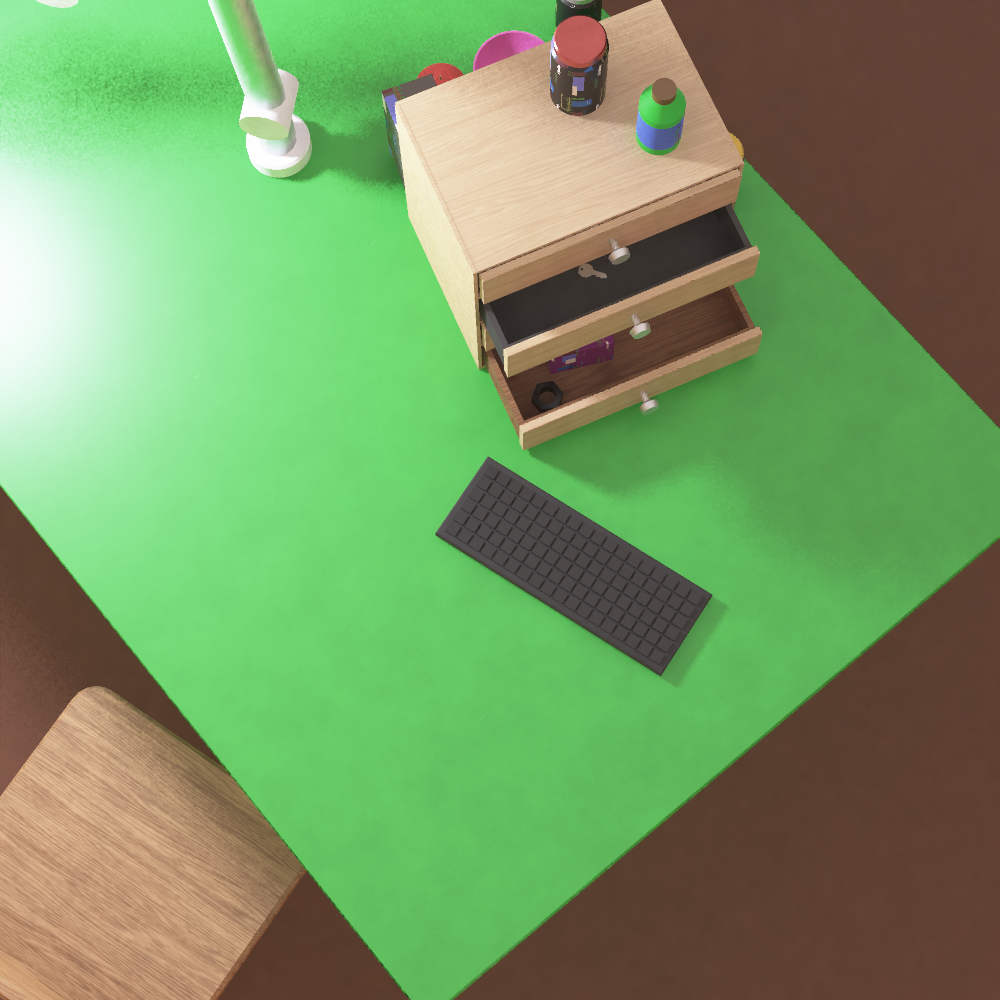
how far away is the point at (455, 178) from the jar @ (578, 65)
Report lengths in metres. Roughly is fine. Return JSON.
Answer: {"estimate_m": 0.2}
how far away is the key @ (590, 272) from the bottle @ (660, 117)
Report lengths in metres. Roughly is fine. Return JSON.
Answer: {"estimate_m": 0.3}
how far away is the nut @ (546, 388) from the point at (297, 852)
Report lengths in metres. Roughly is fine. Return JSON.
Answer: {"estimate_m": 0.7}
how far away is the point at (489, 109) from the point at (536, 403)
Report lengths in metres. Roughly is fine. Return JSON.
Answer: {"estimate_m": 0.4}
